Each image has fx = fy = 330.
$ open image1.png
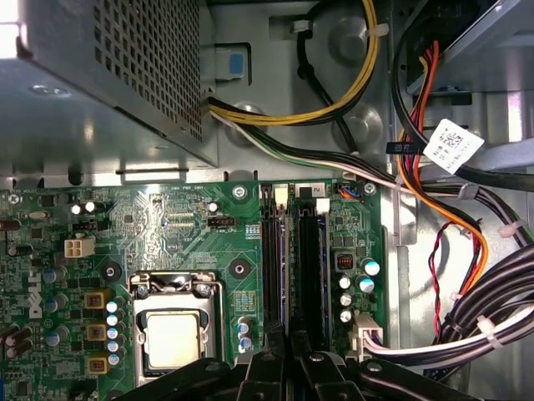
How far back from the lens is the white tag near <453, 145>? About 10.3 centimetres.
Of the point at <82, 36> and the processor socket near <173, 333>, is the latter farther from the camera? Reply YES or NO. YES.
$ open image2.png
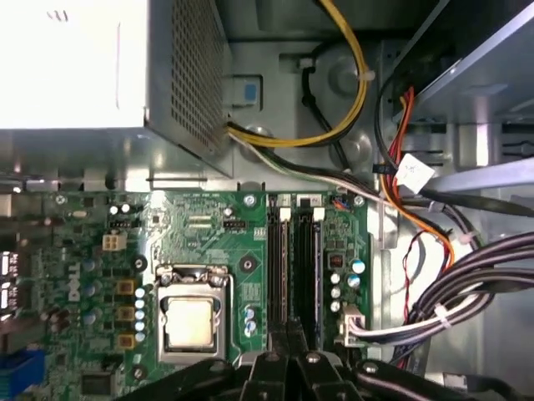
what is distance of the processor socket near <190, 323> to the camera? 21.7 centimetres or so.
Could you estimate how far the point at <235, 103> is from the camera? I'd say 23.6 centimetres.
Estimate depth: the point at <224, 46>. 20.6 centimetres.
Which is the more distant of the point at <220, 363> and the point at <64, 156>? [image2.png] That's the point at <64, 156>.
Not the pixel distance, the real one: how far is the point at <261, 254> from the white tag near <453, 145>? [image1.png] roughly 10.9 centimetres
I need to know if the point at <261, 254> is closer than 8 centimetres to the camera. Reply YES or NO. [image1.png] NO.
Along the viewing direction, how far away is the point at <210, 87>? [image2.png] The point at <210, 87> sits about 16.3 centimetres away.
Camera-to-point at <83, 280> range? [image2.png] Roughly 22.7 centimetres from the viewpoint.
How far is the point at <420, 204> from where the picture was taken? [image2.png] The camera is 19.8 centimetres from the point at <420, 204>.
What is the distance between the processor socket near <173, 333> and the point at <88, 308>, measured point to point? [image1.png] 4.9 centimetres
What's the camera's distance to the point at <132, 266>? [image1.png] That's 18.9 centimetres.
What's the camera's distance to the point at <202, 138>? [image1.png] That's 16.0 centimetres.
